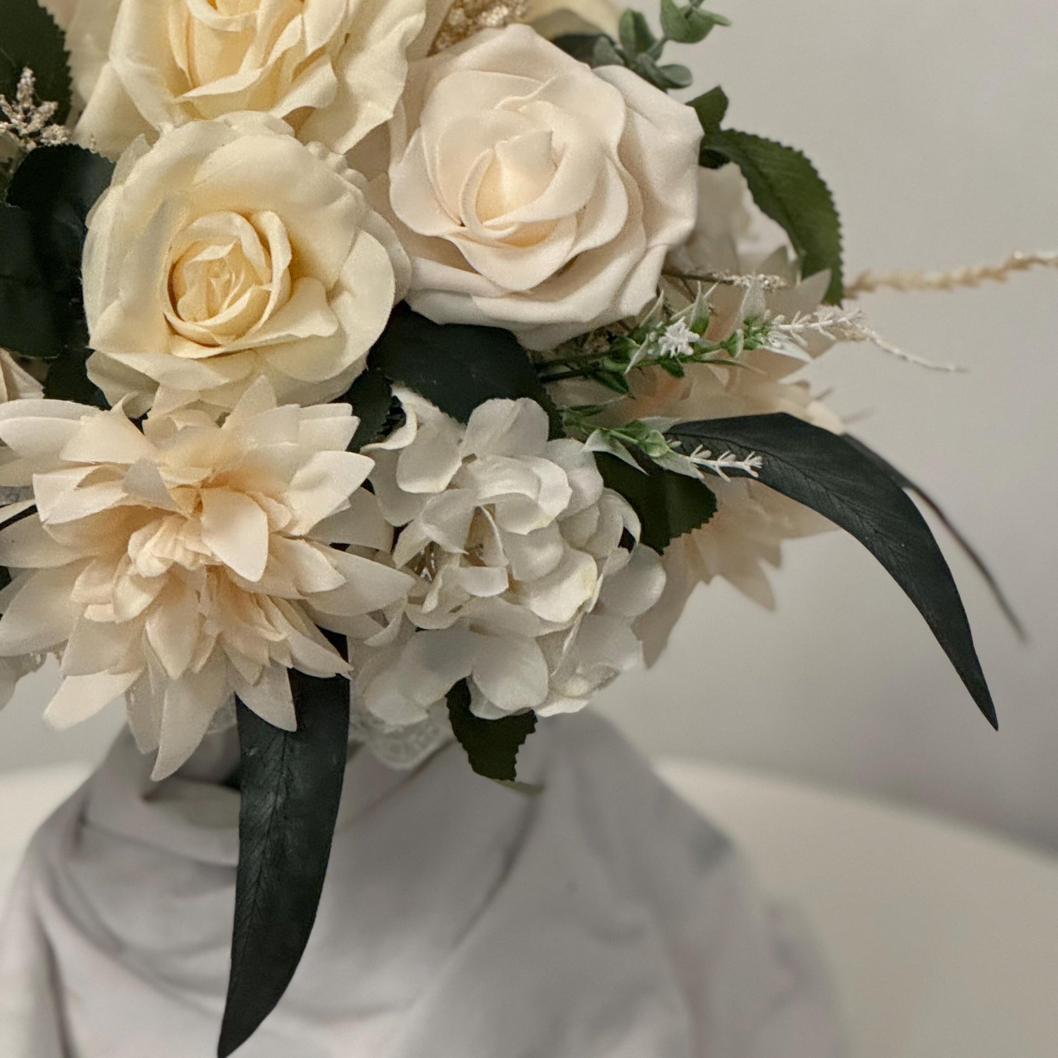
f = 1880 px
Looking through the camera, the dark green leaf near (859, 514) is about 493 mm away.
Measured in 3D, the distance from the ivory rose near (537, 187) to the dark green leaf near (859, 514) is 120 mm.
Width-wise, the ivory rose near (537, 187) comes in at 81 mm.
